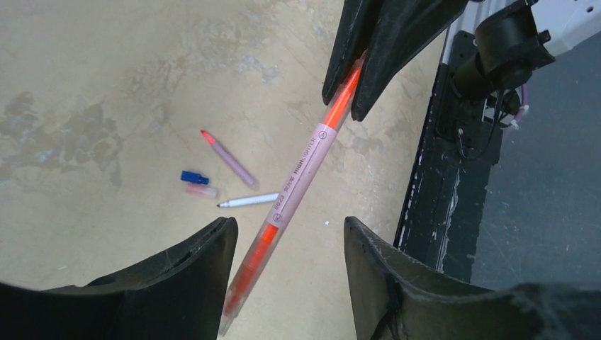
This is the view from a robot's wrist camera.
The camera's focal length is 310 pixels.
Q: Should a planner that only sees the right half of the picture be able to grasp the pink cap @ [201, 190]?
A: No.
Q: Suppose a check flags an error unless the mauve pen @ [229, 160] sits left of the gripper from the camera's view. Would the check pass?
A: Yes.
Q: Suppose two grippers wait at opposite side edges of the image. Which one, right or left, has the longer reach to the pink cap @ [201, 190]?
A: Right.
